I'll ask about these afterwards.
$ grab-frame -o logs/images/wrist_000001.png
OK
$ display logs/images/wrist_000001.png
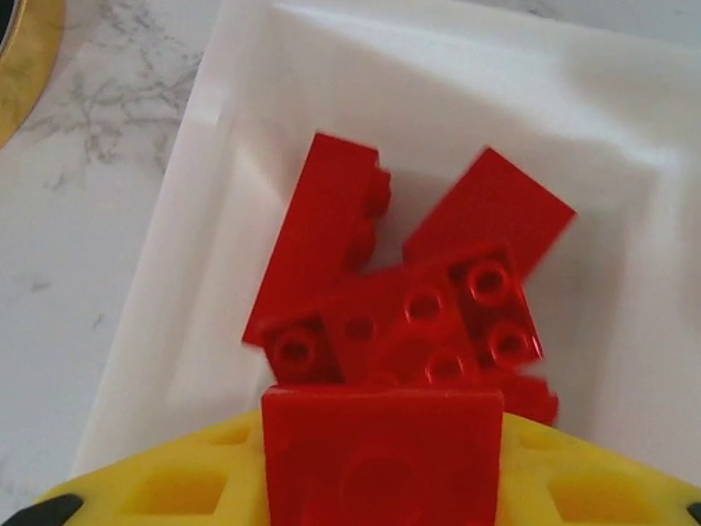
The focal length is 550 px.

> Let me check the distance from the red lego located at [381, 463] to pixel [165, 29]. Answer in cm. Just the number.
19.2
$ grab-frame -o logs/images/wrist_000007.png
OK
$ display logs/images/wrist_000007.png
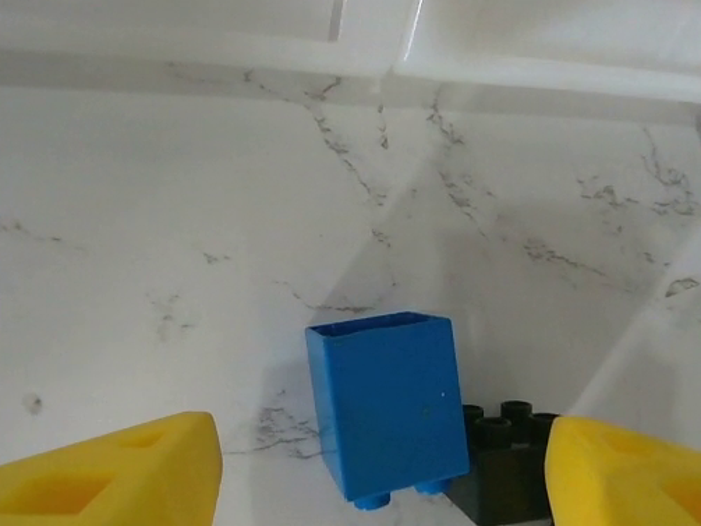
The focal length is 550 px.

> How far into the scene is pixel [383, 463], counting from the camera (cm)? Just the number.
12.6
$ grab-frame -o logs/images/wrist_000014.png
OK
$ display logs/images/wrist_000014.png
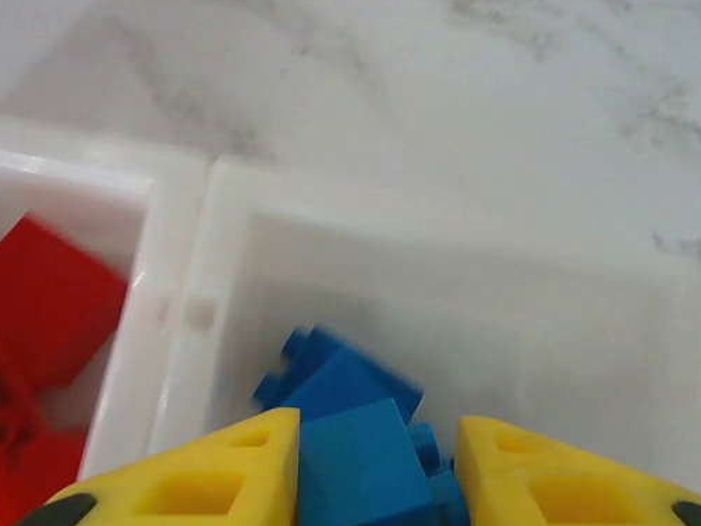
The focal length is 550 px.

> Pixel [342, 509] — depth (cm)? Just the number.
7.9
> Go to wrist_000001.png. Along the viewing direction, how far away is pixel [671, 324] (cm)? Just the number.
11.7
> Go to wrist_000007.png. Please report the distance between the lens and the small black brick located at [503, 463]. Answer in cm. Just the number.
13.3
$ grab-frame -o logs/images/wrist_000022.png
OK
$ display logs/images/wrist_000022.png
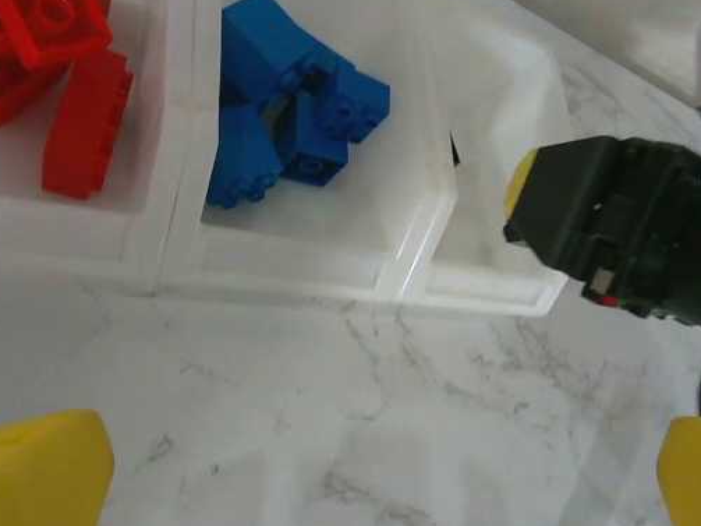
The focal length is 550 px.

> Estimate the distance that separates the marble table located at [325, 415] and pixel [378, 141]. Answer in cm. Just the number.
15.2
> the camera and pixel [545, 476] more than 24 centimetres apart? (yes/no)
yes
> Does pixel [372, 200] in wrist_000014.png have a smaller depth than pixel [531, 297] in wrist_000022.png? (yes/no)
yes
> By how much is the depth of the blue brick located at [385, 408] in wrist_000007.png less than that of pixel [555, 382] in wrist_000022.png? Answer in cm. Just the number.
25.0
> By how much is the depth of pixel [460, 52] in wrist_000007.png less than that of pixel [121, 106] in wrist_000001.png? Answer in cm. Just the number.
7.3
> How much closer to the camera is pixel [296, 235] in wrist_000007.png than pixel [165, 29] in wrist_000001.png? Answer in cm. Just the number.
5.2
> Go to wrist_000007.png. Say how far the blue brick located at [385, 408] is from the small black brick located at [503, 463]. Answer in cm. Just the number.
3.4
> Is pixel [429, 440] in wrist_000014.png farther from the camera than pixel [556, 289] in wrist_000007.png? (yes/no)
no
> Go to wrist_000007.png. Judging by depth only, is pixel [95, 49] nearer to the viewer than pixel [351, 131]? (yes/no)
yes
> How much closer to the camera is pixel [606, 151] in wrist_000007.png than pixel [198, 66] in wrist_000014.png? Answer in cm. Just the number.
3.3
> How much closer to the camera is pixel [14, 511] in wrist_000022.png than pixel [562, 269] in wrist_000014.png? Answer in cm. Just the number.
5.4
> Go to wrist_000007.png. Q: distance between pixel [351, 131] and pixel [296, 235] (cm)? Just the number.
3.4
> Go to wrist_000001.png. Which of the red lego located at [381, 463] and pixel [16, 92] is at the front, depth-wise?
red lego located at [381, 463]
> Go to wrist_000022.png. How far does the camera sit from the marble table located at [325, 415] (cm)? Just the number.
28.6
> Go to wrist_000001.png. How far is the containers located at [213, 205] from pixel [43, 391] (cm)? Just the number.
11.8
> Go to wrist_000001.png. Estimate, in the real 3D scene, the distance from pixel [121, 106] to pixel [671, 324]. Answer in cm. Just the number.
19.0
